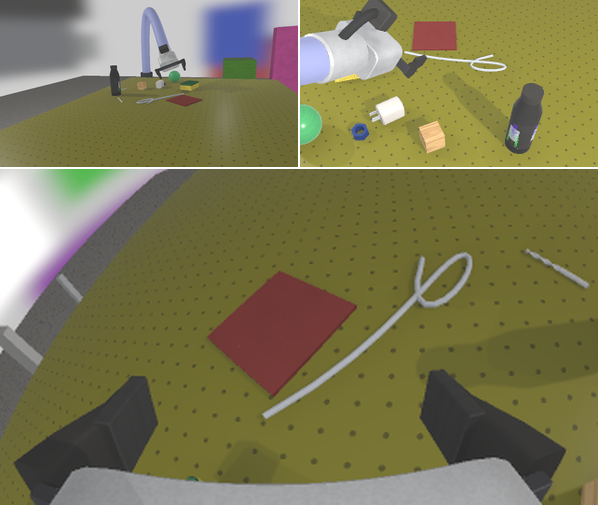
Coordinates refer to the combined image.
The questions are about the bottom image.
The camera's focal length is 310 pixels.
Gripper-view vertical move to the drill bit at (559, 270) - up
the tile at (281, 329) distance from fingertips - 14.6 cm
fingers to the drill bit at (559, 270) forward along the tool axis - 9.5 cm
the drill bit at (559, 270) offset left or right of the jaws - 23.5 cm right
